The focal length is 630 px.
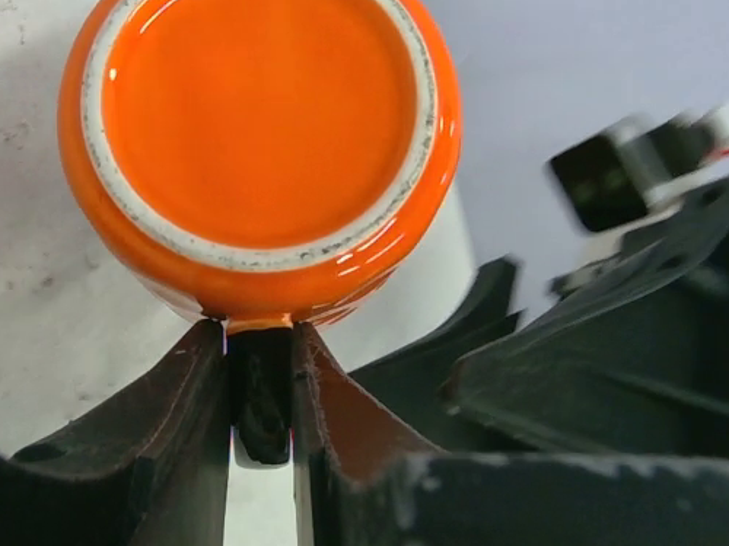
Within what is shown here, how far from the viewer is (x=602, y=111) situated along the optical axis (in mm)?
505

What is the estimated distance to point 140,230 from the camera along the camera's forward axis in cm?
11.2

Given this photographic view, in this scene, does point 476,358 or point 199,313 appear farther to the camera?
point 476,358

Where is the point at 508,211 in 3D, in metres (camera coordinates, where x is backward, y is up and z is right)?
(-0.584, 0.055, 0.126)

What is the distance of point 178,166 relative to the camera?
0.117 metres

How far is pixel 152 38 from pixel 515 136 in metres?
0.460

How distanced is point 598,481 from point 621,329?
0.547ft

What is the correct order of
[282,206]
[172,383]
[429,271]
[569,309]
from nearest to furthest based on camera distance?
[172,383] → [282,206] → [569,309] → [429,271]

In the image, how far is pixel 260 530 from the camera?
328 millimetres

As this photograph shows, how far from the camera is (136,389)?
0.095 metres

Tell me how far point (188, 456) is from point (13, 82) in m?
0.188

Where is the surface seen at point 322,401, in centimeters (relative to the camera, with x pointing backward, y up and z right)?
(-9.4, -1.9, -0.6)

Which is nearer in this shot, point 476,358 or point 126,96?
point 126,96

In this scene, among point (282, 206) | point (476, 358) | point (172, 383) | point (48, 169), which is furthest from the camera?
point (48, 169)

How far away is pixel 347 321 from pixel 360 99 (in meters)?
0.277

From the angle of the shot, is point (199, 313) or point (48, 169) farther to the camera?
point (48, 169)

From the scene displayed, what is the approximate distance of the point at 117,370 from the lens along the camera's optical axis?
248 millimetres

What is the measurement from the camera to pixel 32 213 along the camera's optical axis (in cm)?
21.4

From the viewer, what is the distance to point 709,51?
458mm

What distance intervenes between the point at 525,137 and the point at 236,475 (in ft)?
1.210

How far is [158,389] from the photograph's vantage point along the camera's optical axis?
3.73 inches

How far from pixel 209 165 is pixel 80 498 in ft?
0.279

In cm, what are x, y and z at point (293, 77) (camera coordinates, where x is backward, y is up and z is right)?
(-12.4, 3.9, -1.4)
